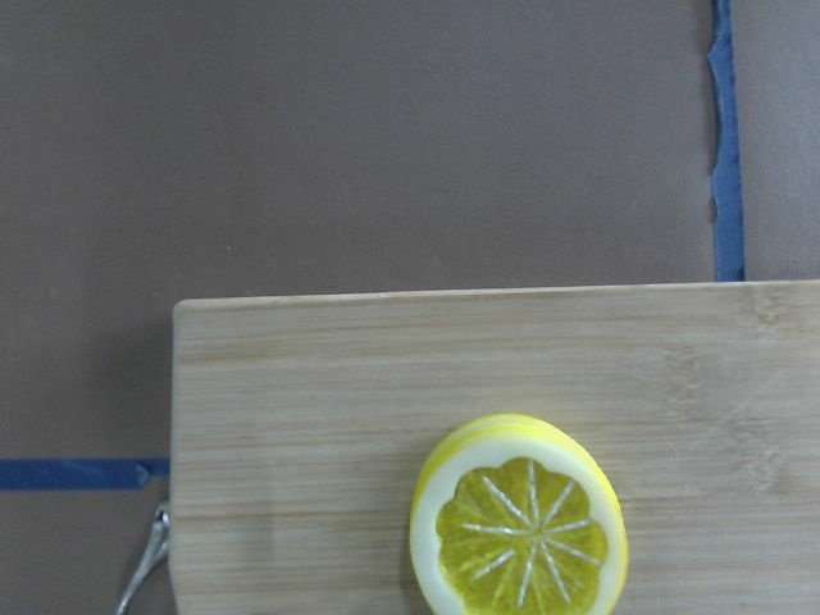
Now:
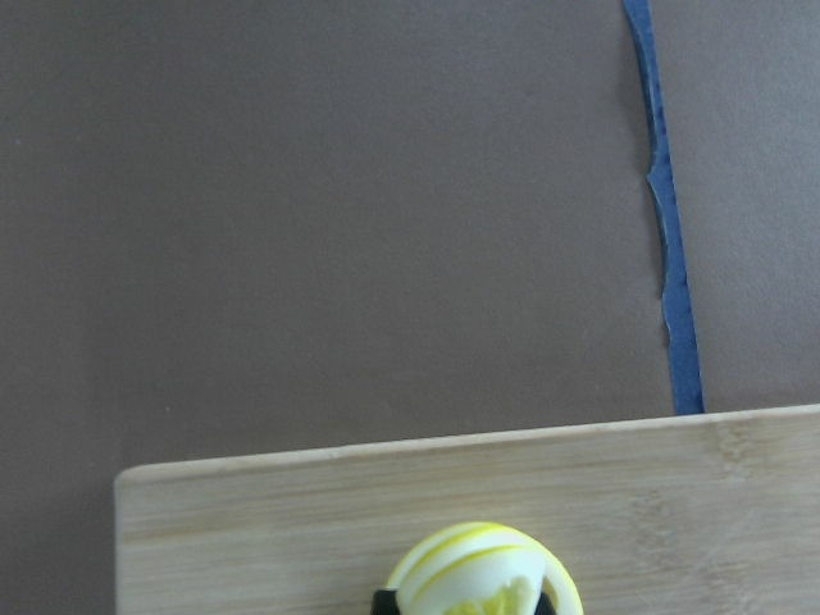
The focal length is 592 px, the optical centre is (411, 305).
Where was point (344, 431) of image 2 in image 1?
[390, 282]
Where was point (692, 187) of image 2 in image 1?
[751, 67]
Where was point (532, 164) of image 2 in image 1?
[590, 36]
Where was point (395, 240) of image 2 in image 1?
[450, 104]
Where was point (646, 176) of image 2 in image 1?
[706, 55]
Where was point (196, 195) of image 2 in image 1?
[260, 51]
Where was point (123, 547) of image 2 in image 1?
[180, 368]
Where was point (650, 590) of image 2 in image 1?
[676, 438]
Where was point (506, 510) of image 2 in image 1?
[543, 355]
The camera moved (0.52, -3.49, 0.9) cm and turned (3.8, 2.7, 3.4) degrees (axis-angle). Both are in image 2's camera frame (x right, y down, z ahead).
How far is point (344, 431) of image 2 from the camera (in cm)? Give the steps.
In image 1: (390, 282)
Lens distortion: small
Corrected for the turn = (390, 282) rotated by (-3.8, -2.7, -3.4) degrees = (362, 323)
Parallax in y = 323 - 431 = -108 px
Pixels from centre = 323 - 305 = 18 px
Depth = (focal length × move down - pixels from centre × move ahead) / parallax = (592 × (-3.49) - 18 × 0.9) / (-108) = (-2066.08 - 16.2) / (-108) = -2082.28 / (-108) = 19.3 cm
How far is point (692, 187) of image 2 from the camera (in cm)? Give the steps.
In image 1: (751, 67)
Lens distortion: small
Corrected for the turn = (751, 67) rotated by (-3.8, -2.7, -3.4) degrees = (694, 99)
Parallax in y = 99 - 187 = -88 px
Pixels from centre = 99 - 305 = -206 px
Depth = (focal length × move down - pixels from centre × move ahead) / parallax = (592 × (-3.49) - (-206) × 0.9) / (-88) = (-2066.08 - (-185.4)) / (-88) = -1880.68 / (-88) = 21.4 cm
